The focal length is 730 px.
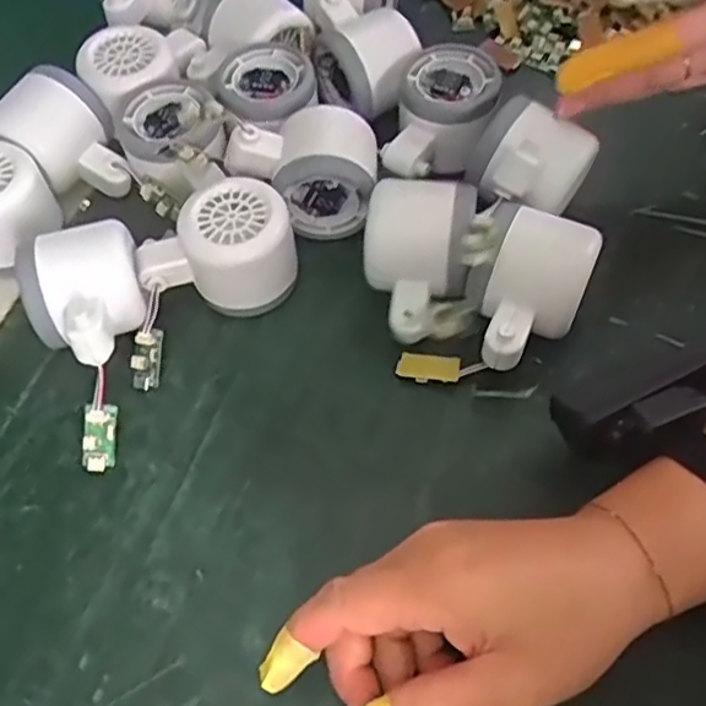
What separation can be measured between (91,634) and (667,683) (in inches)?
9.75

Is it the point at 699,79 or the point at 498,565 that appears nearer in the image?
the point at 498,565

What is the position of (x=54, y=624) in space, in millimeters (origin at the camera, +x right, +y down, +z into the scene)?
(-133, 121, 328)

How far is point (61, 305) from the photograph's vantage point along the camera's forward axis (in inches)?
14.14

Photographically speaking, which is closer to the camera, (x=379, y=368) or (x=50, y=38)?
(x=379, y=368)

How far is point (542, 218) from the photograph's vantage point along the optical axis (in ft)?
1.213

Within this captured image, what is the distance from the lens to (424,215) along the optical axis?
36.6 cm

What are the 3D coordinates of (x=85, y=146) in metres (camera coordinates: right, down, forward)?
(-0.157, -0.121, 0.430)

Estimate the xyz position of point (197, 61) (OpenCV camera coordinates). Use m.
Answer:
(-0.097, -0.181, 0.458)

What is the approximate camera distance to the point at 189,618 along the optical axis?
32.8 cm

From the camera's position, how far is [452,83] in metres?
0.418

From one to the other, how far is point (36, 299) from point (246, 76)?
181mm

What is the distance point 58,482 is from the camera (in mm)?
363

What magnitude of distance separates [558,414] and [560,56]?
0.928 feet

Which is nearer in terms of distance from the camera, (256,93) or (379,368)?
(379,368)

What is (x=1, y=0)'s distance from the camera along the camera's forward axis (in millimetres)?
792

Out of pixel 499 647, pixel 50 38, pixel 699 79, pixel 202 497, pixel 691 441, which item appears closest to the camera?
pixel 499 647

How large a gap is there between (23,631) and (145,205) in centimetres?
23.4

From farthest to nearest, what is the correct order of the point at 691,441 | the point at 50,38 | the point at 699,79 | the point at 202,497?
the point at 50,38 > the point at 699,79 > the point at 202,497 > the point at 691,441

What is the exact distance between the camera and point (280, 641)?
0.276 meters

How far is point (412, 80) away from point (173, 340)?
0.201 meters

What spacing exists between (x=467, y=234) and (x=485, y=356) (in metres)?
0.059

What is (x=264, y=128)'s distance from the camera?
16.18 inches
